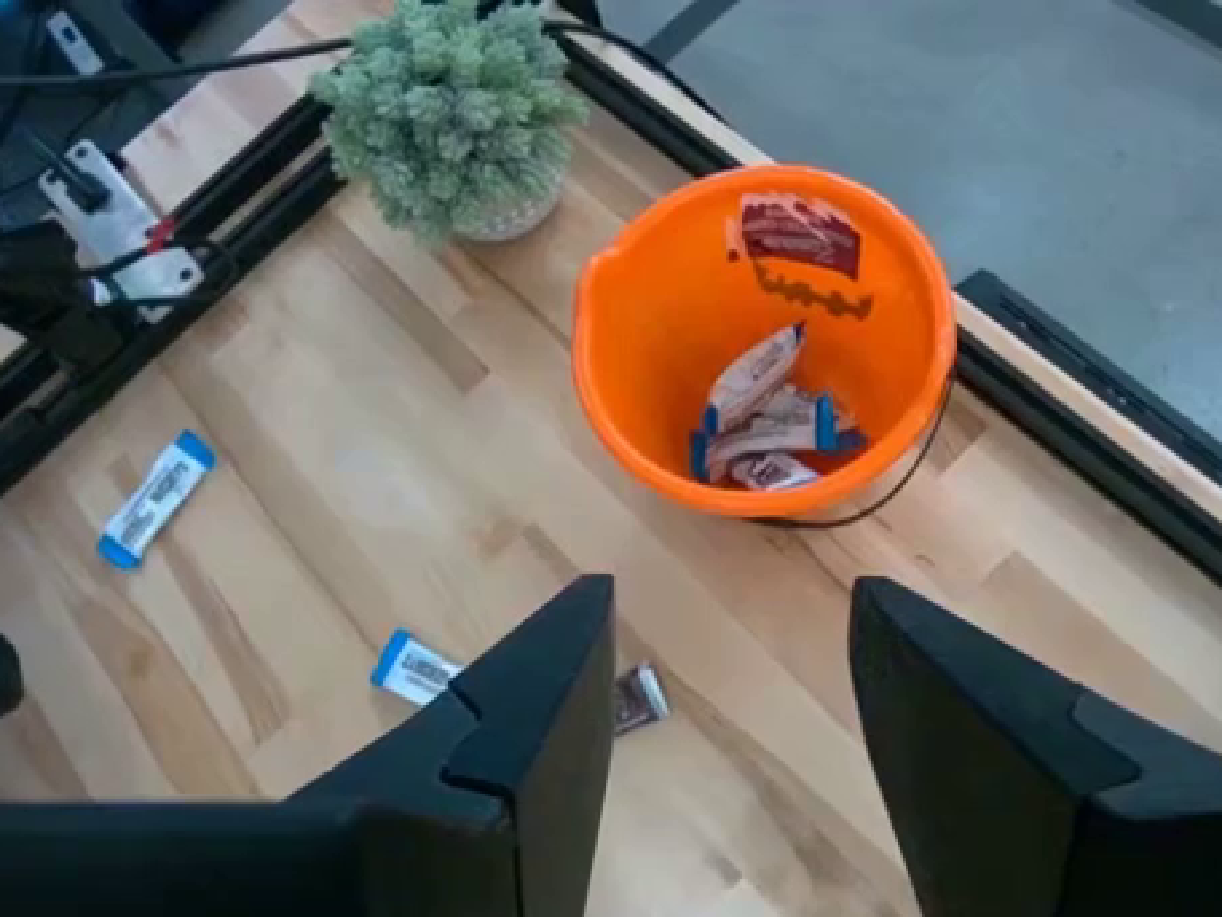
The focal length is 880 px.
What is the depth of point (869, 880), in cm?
43.0
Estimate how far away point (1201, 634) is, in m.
0.435
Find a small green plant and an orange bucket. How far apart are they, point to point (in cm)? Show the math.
Small green plant: at (443, 92), depth ≈ 47.6 cm
Orange bucket: at (687, 296), depth ≈ 46.0 cm
Difference in the image plane ≈ 17.6 cm
Depth difference = 47.6 − 46.0 = 1.6 cm
Total distance = √(difference in the image plane² + depth difference²) = √(17.6² + 1.6²) = 17.7 cm
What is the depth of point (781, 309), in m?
0.490
